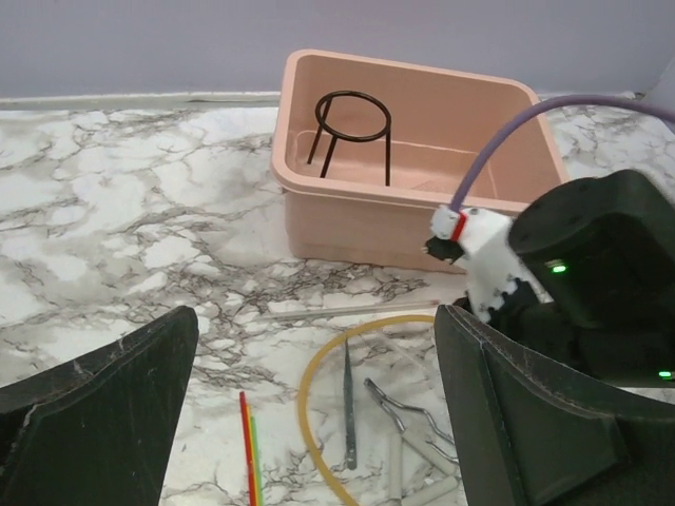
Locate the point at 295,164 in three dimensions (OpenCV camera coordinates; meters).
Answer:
(-0.053, -0.112, 0.583)

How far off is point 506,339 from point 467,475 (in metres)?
0.037

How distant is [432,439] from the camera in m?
0.423

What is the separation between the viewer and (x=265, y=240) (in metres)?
0.530

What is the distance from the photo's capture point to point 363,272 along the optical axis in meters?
0.524

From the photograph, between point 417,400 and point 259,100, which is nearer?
point 417,400

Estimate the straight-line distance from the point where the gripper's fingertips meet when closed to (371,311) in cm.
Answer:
35.1

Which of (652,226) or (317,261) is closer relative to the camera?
(652,226)

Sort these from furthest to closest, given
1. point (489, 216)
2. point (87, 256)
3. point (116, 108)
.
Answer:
point (116, 108) → point (87, 256) → point (489, 216)

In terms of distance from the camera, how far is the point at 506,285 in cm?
30.4

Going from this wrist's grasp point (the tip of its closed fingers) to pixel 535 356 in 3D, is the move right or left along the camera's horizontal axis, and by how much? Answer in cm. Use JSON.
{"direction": "right", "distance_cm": 4.9}

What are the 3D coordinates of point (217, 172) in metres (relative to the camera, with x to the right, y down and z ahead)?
(-0.152, -0.102, 0.582)

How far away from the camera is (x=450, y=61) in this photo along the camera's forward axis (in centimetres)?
73.1

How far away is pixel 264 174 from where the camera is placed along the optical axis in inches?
23.31

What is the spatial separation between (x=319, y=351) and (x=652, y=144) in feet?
2.265

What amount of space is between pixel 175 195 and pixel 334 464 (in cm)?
35.4

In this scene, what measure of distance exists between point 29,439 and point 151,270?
17.60 inches

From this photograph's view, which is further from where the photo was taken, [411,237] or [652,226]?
[411,237]

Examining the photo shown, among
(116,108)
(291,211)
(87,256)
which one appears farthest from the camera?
(116,108)

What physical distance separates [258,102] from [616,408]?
2.225 feet

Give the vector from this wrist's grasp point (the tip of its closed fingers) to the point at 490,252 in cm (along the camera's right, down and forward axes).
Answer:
(10.9, -2.1, 15.6)

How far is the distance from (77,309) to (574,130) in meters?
0.765

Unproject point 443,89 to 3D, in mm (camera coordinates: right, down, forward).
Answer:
(125, -193, 537)

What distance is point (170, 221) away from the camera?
1.728ft

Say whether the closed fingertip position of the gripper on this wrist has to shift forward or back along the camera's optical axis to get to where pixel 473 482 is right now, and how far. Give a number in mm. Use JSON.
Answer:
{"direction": "back", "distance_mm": 38}

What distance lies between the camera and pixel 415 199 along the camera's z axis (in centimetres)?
40.2

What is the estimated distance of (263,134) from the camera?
2.092 ft
